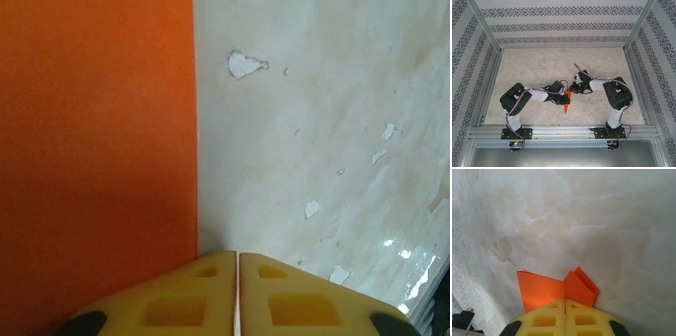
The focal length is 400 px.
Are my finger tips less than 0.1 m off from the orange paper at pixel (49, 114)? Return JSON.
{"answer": true}

